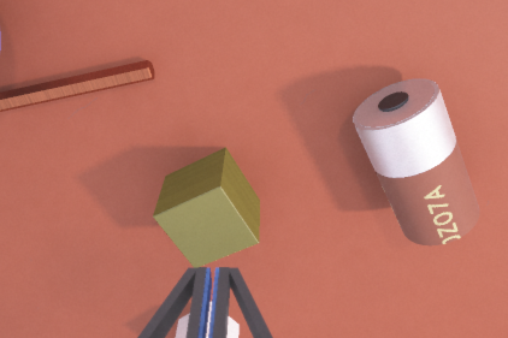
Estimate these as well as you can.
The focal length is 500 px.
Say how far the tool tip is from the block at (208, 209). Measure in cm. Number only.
10.3
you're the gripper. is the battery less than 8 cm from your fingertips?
no
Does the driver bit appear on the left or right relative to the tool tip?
left
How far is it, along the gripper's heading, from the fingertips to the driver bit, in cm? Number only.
11.6
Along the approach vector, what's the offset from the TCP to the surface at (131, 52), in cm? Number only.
12.3
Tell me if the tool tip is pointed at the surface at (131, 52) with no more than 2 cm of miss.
no
